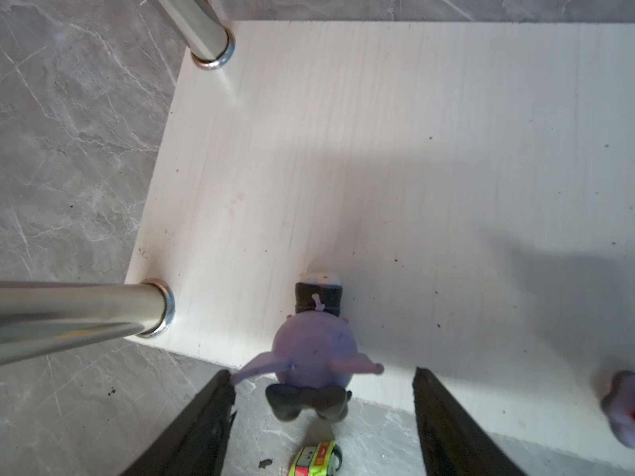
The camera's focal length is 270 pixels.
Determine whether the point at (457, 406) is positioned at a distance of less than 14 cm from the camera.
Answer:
yes
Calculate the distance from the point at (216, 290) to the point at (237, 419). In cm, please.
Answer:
around 11.1 cm
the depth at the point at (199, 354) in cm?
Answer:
around 14.8 cm
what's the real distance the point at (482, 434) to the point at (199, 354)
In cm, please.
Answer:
around 13.3 cm
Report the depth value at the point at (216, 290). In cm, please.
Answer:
around 15.1 cm
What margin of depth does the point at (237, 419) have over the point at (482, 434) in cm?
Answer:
around 13.7 cm
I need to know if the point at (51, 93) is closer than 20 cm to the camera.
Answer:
no
